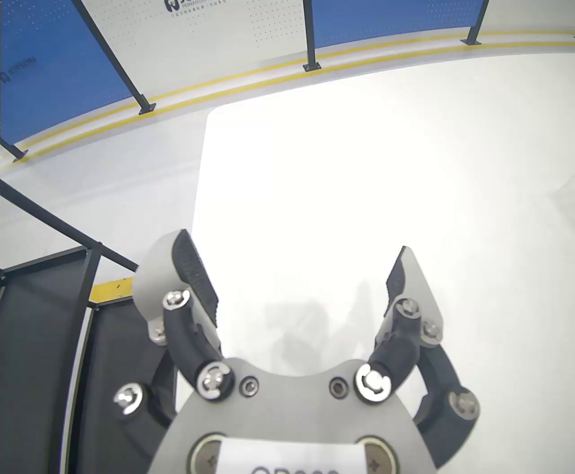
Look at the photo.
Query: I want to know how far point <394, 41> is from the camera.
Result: approximately 173.2 cm
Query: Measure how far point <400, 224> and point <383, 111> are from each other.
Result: approximately 20.3 cm
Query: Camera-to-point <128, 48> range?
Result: approximately 113.5 cm
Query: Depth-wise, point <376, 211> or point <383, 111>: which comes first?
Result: point <376, 211>
